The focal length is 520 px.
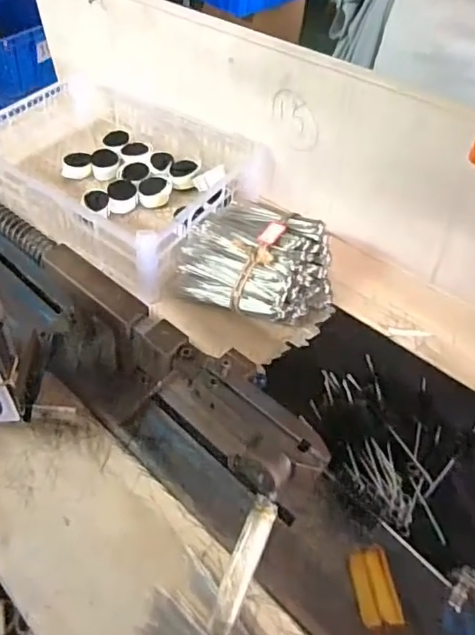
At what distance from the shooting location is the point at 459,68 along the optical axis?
859 mm

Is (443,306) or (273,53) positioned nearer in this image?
(273,53)

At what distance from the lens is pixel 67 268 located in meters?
0.51

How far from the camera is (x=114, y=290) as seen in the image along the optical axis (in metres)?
0.50

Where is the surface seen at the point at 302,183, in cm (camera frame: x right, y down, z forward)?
(9.4, -19.9, 77.4)

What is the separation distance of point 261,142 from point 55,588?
22.97 inches

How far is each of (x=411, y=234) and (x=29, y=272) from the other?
0.50 metres

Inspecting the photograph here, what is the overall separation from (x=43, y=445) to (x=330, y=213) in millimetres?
499

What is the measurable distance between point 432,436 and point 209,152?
1.637ft

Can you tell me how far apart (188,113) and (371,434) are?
52.4cm

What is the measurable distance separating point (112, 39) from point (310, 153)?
38.3cm

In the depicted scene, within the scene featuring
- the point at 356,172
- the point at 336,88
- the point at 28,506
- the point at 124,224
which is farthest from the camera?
the point at 124,224

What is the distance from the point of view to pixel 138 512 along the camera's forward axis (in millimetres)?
543

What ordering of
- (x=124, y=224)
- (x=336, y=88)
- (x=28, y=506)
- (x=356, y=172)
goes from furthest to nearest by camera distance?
(x=124, y=224) > (x=356, y=172) > (x=336, y=88) > (x=28, y=506)

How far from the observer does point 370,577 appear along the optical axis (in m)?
0.49

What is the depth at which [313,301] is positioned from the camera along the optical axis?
0.70 meters

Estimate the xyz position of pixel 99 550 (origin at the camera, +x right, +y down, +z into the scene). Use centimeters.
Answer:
(-13.2, 21.3, 52.1)

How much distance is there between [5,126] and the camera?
2.539ft

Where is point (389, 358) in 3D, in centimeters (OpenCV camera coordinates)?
(17.1, 4.1, 66.0)

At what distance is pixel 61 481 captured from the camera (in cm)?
55.4

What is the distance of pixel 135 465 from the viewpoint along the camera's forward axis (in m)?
0.57

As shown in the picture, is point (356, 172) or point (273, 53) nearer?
point (273, 53)

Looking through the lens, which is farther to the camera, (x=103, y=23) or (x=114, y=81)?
(x=114, y=81)
